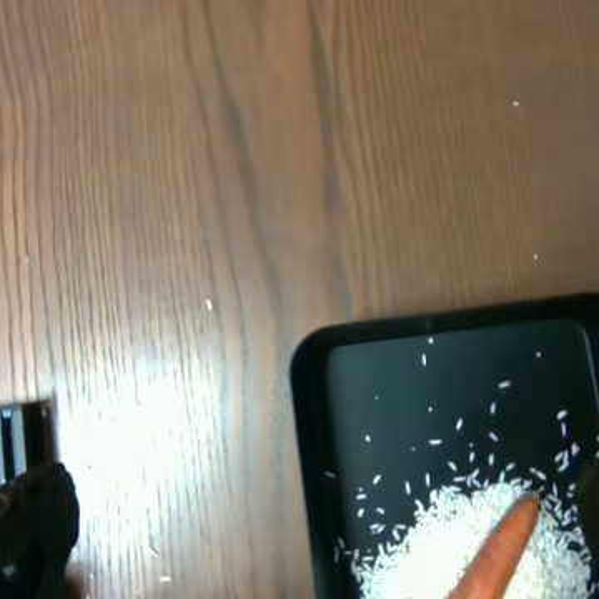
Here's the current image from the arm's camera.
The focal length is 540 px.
In the left-right direction, how far is the carrot at (x=504, y=541) from the fingers?
Answer: right: 4 inches
image from the wrist: is it up or down to get on the carrot at (x=504, y=541)
Answer: down
how far ahead of the gripper tips is the black tray at (x=336, y=415) along its axis
Answer: 7 inches
Would moving the gripper 3 inches in its pointing direction leave it still before the carrot at (x=504, y=541)? Answer yes or no.
Answer: yes
